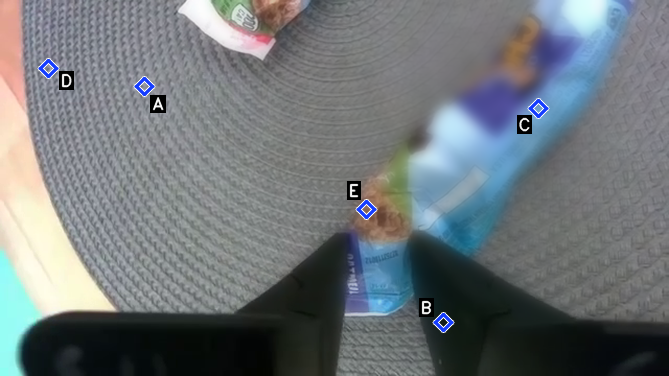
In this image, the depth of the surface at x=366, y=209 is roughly 10.9 centimeters.
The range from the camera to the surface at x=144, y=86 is 15.4 centimeters.
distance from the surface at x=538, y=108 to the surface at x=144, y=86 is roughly 16.0 centimeters
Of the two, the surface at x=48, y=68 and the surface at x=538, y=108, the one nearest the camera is the surface at x=538, y=108.
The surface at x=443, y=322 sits 7.8 centimeters from the camera.
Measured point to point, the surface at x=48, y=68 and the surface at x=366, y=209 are 18.5 centimeters apart.
